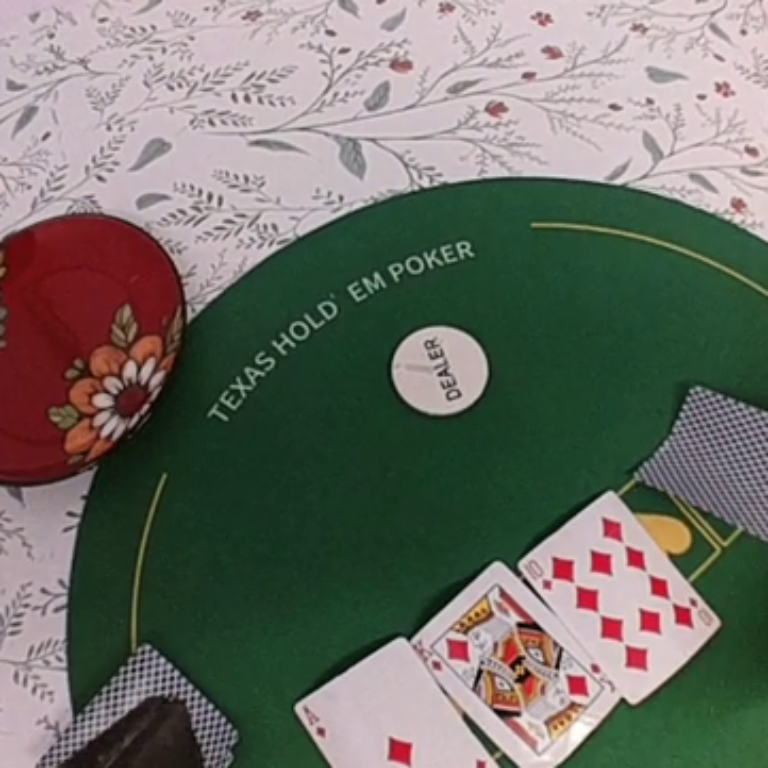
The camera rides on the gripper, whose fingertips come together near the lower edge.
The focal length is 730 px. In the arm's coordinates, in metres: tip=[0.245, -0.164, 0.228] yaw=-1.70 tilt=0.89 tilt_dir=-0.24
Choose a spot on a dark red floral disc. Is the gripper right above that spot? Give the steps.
Dark red floral disc: at (56, 341)
Spot straight below the gripper: (434, 712)
Gap right in the picture: about -0.207 m
Gap up in the picture: about 0.169 m
Picture right, in the arm's axes = (cos(yaw), sin(yaw)) = (cos(-1.70), sin(-1.70)) = (-0.129, -0.992)
Picture up, in the arm's axes = (-sin(yaw), cos(yaw)) = (0.992, -0.129)
Move = gap right * picture right + gap up * picture up = -0.207 * (-0.129, -0.992) + 0.169 * (0.992, -0.129) = (0.194, 0.184) m
Goal = tip + move = (0.245, -0.164) + (0.194, 0.184) = (0.439, 0.020) m
Distance to move = sqrt(0.194^2 + 0.184^2) = 0.267 m
Lined up (within 0.02 m)? 0.267 >= 0.02, so no
